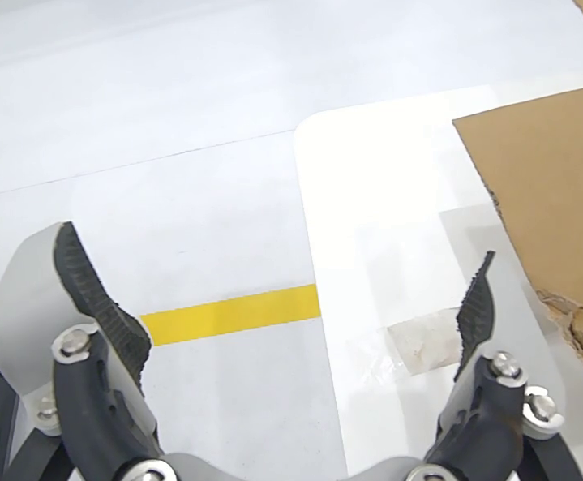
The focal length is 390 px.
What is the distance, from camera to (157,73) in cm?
165.3

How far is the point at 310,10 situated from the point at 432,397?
1.856m

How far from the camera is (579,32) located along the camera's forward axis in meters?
1.490

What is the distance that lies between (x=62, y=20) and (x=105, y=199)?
135.8 cm

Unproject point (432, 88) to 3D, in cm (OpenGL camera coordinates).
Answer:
(52.1, 56.3, -142.2)

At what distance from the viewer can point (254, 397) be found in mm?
960

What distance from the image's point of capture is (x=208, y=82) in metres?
1.580

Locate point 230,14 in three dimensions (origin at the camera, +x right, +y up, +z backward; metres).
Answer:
(-0.291, 1.082, -1.823)

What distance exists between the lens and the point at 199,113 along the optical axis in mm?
1488

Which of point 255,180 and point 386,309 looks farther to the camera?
point 255,180

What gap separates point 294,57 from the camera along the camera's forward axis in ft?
5.239

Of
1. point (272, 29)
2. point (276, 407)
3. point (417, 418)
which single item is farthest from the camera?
point (272, 29)

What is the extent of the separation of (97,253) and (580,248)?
4.162ft

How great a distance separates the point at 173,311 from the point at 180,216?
0.324 meters

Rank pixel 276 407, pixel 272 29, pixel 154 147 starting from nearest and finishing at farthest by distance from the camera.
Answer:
pixel 276 407
pixel 154 147
pixel 272 29

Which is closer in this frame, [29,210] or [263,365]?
[263,365]

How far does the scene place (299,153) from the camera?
467 mm

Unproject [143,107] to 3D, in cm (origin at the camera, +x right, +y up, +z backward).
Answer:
(-59.8, 53.9, -154.9)

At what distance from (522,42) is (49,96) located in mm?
1992

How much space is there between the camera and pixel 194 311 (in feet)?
3.577

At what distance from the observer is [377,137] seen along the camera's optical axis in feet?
1.545

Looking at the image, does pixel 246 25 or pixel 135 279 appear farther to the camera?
pixel 246 25

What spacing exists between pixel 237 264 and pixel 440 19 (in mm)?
1368
